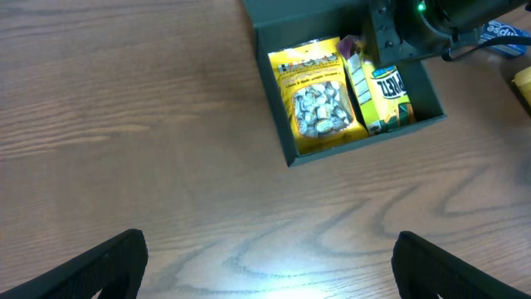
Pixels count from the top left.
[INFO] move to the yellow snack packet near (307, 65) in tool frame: right: 59 mm, then up: 9 mm, then forward: 342 mm
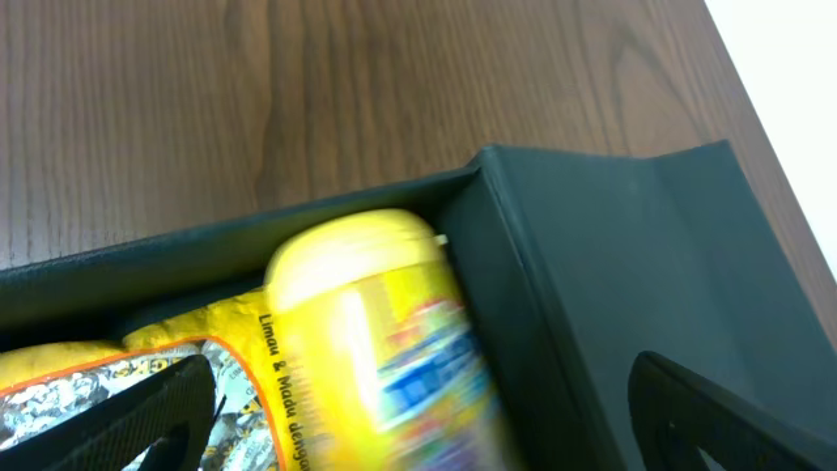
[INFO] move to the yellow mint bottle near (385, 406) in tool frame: left: 8 mm, then down: 17 mm, then forward: 11 mm
